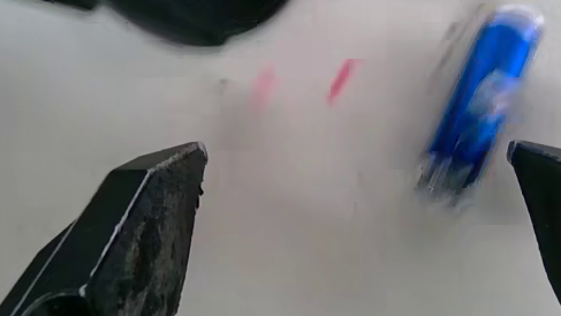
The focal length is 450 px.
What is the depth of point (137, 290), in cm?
6.5
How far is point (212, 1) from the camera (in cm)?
11.2
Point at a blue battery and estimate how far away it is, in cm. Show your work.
Pixel: (505, 43)
Edge pixels: (440, 196), (521, 6)
Size in the image = √((521 − 440)² + (196 − 6)²) = 207 px
True size ≈ 5.4 cm
Depth = focal length × true size / size in the image = 450 × 5.4 / 207 = 11.7 cm
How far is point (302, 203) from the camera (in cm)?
11.1
